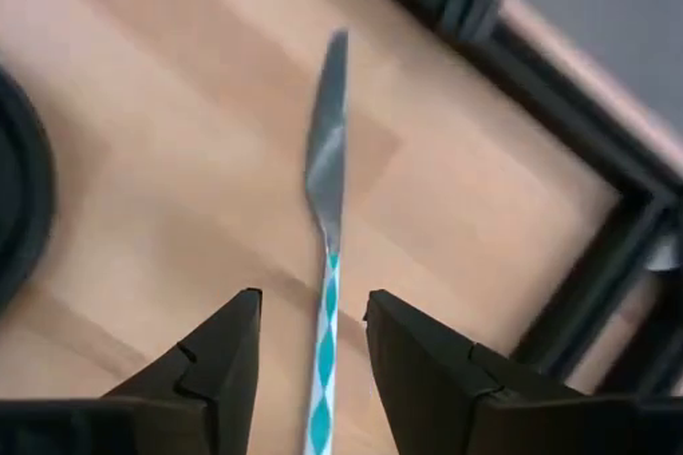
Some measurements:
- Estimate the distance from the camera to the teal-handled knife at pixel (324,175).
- ~21.7 centimetres
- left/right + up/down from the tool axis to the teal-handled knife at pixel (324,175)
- right: 1.0 centimetres; up: 0.9 centimetres
